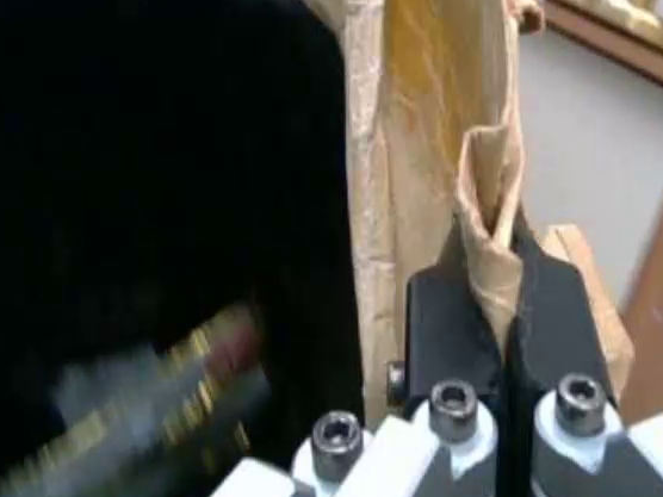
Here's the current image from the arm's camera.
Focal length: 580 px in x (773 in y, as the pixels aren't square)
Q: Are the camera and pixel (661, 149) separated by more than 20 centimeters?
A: yes
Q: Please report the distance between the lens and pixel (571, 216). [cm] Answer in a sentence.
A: Seen from the camera, pixel (571, 216) lies at a depth of 52.5 centimeters.
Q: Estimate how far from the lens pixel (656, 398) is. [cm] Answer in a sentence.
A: Seen from the camera, pixel (656, 398) lies at a depth of 53.6 centimeters.
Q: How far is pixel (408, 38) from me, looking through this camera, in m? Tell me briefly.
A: In camera coordinates, pixel (408, 38) has a depth of 0.137 meters.
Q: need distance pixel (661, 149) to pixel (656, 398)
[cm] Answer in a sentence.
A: The actual distance between pixel (661, 149) and pixel (656, 398) is close to 20.5 centimeters.
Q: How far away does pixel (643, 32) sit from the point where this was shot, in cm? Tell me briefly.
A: The range from the camera to pixel (643, 32) is 53.0 centimeters.
